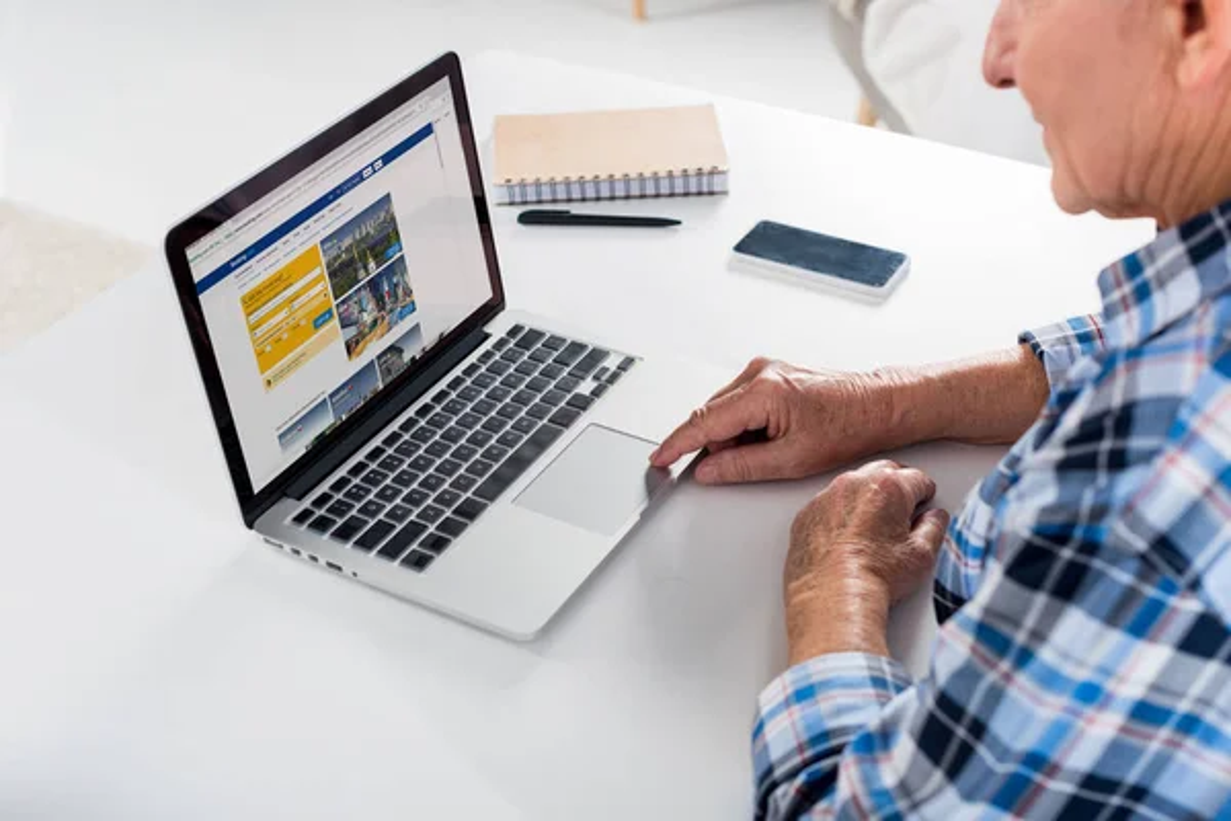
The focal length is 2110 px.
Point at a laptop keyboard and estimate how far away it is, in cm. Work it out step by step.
Pixel: (462, 448)
Opposite edges: (335, 538), (602, 349)
Size in pixels = √((602 − 335)² + (538 − 349)²) = 327 px
Actual size ≈ 23.2 cm
Distance = focal length × actual size / size in pixels = 2110 × 23.2 / 327 = 149.7 cm
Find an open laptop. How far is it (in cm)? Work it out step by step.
Pixel: (413, 374)
Opposite edges: (261, 173), (573, 592)
Size in pixels = √((573 − 261)² + (592 − 173)²) = 522 px
Actual size ≈ 36.5 cm
Distance = focal length × actual size / size in pixels = 2110 × 36.5 / 522 = 147.5 cm
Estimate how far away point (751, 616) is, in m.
1.384
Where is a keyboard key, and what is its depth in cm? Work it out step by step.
Pixel: (518, 462)
Opposite edges: (479, 497), (557, 427)
Size in pixels = √((557 − 479)² + (497 − 427)²) = 105 px
Actual size ≈ 7.4 cm
Distance = focal length × actual size / size in pixels = 2110 × 7.4 / 105 = 148.7 cm
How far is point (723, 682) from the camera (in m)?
1.340
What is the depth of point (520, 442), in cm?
150.9
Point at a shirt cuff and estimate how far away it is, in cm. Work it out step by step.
Pixel: (1063, 343)
Opposite edges: (1037, 356), (1100, 329)
Size in pixels = √((1100 − 1037)² + (356 − 329)²) = 69 px
Actual size ≈ 5.1 cm
Distance = focal length × actual size / size in pixels = 2110 × 5.1 / 69 = 156.0 cm
